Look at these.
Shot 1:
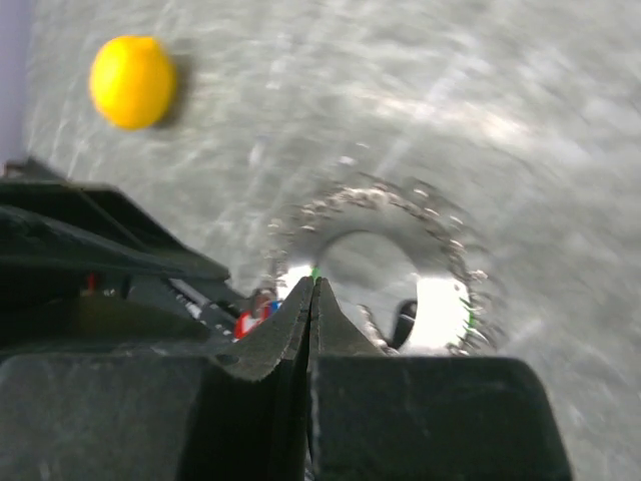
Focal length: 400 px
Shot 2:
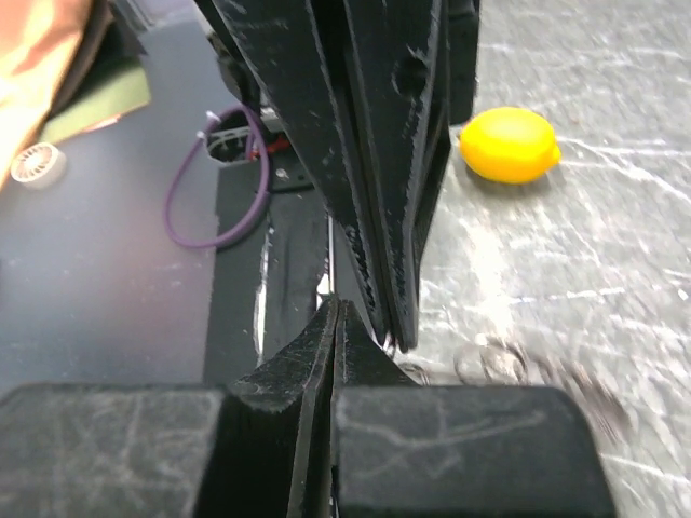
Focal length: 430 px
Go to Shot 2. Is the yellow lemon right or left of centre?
right
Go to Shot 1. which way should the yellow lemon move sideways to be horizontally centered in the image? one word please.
right
